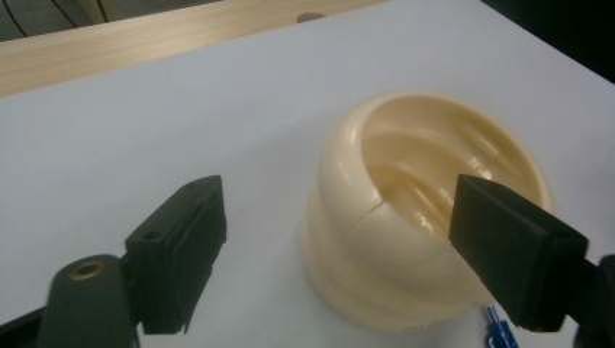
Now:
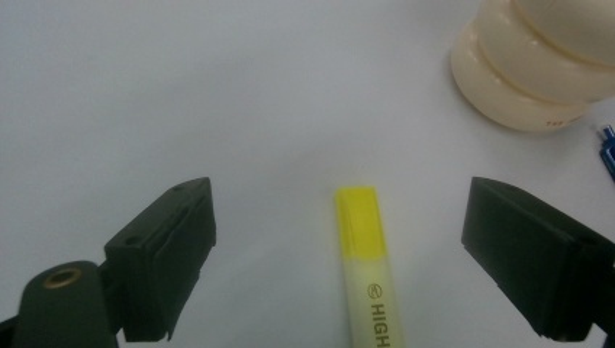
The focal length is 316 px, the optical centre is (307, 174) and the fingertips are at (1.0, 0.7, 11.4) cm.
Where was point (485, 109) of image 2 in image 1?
[331, 307]
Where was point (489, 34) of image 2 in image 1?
[314, 234]
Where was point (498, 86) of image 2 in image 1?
[334, 288]
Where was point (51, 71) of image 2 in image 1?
out of view
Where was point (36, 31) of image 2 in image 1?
out of view
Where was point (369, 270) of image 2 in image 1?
out of view
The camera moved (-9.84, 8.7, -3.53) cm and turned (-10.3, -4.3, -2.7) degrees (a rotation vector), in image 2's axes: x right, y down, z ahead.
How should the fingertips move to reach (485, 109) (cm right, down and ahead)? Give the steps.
Match in image 1: (331, 307)
Lens distortion: small
With the camera's turn undone = (331, 307) rotated by (10.3, 4.3, 2.7) degrees = (348, 246)
Disparity in x = 348 - 485 = -137 px
Pixels from centre = 348 - 307 = 41 px
Depth = (focal length × move right - pixels from centre × move ahead) / disparity = (316 × (-9.84) - 41 × (-3.53)) / (-137) = (-3109.44 - (-144.73)) / (-137) = -2964.71 / (-137) = 21.6 cm
Right of the camera = (x - centre x) × depth / focal length = (485 - 307) × 21.6 / 316 = 12.2 cm
Down from the camera = (y - centre y) × depth / focal length = (109 - 174) × 21.6 / 316 = -4.4 cm
Offset = (right, down, depth) - fingertips = (12.2, -4.4, 21.6) - (1.0, 0.7, 11.4) = (11.2, -5.1, 10.2) cm
Is that point where the fingertips would close? no
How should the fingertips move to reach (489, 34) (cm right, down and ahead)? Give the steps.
Match in image 1: (314, 234)
Lens distortion: small
With the camera's turn undone = (314, 234) rotated by (10.3, 4.3, 2.7) degrees = (336, 177)
Disparity in x = 336 - 489 = -153 px
Pixels from centre = 336 - 307 = 29 px
Depth = (focal length × move right - pixels from centre × move ahead) / disparity = (316 × (-9.84) - 29 × (-3.53)) / (-153) = (-3109.44 - (-102.37)) / (-153) = -3007.07 / (-153) = 19.7 cm
Right of the camera ≈ 11.5 cm
Down from the camera ≈ -8.8 cm
Offset = (right, down, depth) - fingertips = (11.5, -8.8, 19.7) - (1.0, 0.7, 11.4) = (10.5, -9.5, 8.3) cm
Is that point where the fingertips would close? no
